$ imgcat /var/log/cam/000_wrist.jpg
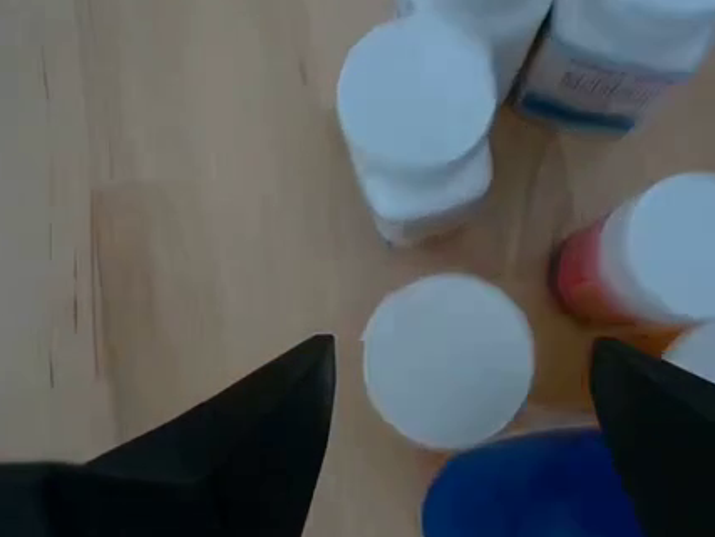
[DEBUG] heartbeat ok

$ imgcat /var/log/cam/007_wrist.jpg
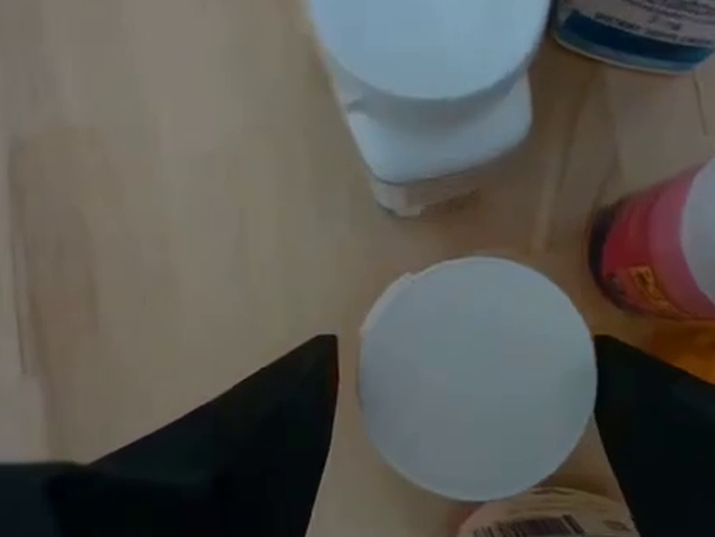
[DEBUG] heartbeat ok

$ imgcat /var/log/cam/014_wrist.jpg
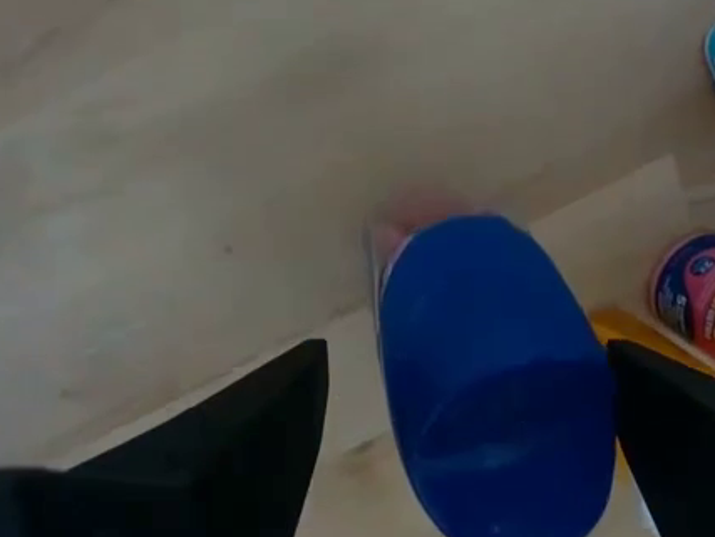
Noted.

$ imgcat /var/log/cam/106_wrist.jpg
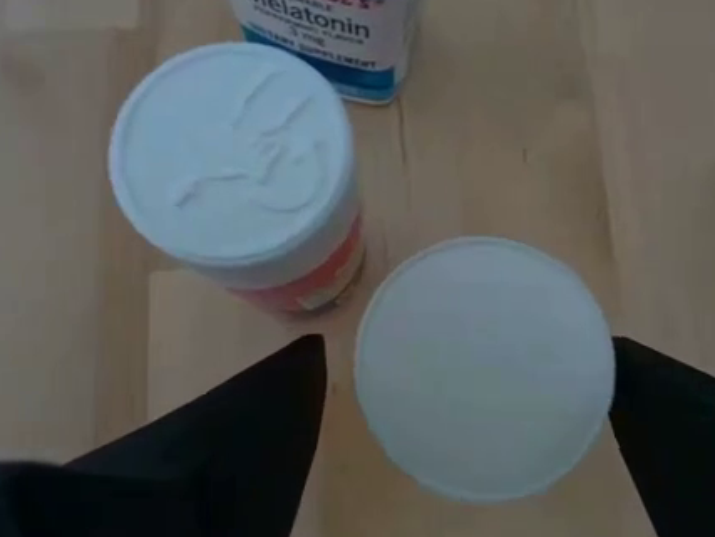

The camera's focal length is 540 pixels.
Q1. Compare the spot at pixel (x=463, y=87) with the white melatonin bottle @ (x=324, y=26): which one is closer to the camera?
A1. the white melatonin bottle @ (x=324, y=26)

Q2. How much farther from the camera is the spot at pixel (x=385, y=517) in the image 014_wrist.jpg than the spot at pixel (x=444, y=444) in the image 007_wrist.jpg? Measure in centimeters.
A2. 11 centimetres

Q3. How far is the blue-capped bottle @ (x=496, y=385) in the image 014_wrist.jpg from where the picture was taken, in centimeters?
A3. 8 centimetres

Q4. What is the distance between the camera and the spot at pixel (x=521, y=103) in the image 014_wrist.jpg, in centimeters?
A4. 16 centimetres

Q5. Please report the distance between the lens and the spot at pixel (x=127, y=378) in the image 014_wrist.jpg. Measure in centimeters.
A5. 18 centimetres

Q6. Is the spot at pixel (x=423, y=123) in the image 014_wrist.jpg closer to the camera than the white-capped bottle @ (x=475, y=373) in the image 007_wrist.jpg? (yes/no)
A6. no

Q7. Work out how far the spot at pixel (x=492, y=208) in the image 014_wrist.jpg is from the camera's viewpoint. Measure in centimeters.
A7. 17 centimetres

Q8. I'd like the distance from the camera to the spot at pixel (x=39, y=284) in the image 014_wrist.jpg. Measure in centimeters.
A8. 17 centimetres

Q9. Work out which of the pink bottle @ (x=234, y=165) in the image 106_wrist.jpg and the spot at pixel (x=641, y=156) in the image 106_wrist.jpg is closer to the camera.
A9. the pink bottle @ (x=234, y=165) in the image 106_wrist.jpg

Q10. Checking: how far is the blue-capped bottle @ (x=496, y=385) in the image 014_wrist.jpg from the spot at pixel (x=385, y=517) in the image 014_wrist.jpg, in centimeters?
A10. 14 centimetres

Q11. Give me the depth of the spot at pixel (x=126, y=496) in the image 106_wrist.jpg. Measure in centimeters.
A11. 5 centimetres

